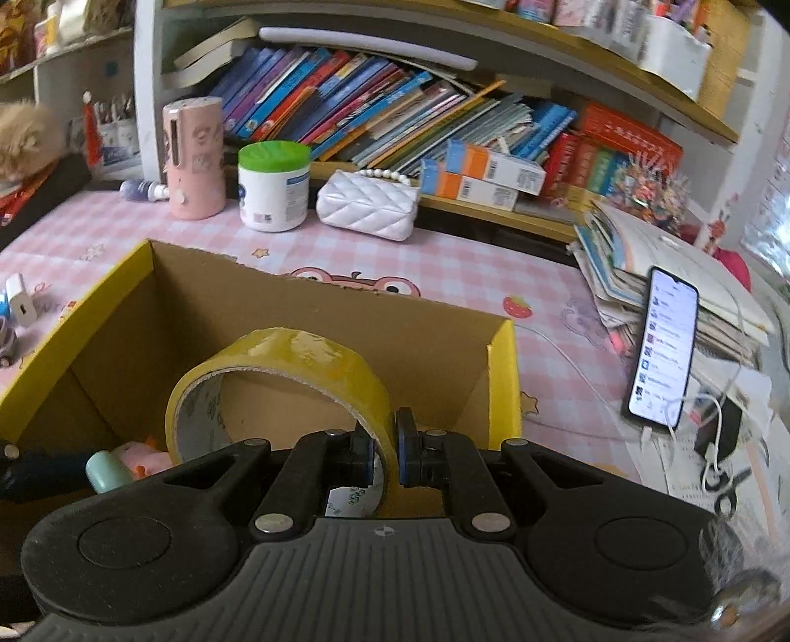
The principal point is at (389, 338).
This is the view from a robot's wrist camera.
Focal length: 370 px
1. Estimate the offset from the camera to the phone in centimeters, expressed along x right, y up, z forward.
[28.0, -1.7, 28.6]
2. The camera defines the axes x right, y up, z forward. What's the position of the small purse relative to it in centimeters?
[-1.4, 14.8, 42.9]
